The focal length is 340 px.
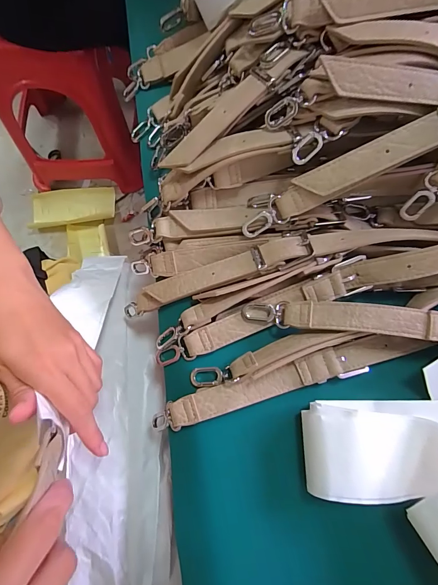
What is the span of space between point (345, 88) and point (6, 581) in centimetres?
36.9

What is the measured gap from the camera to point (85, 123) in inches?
51.43

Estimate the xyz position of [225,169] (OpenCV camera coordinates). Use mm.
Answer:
(5, -109, 306)

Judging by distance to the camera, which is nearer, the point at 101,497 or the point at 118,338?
the point at 101,497

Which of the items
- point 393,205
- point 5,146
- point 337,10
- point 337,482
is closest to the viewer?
point 337,482

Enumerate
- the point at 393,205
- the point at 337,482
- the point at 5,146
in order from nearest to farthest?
1. the point at 337,482
2. the point at 393,205
3. the point at 5,146

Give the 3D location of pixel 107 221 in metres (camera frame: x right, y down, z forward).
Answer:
(-0.381, -0.241, 1.133)

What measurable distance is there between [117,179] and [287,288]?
0.962 m

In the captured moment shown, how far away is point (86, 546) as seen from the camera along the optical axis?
0.289 metres

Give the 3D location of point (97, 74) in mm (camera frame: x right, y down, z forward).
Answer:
(-300, -532, 829)

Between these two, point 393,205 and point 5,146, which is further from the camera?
point 5,146

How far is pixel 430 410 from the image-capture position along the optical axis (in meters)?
0.293

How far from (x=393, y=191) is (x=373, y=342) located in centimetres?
14.8

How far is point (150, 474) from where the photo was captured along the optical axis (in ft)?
1.060

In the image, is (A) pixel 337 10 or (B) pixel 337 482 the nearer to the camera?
(B) pixel 337 482

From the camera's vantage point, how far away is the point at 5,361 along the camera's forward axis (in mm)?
221

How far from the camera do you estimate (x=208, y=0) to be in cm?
35.5

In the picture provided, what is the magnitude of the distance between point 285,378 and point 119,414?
0.173 m

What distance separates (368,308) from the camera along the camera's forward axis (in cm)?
28.4

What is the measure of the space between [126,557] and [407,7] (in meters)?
0.522

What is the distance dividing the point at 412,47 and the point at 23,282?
0.347 meters

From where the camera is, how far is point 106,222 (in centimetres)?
113.4

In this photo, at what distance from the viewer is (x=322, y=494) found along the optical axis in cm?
25.2
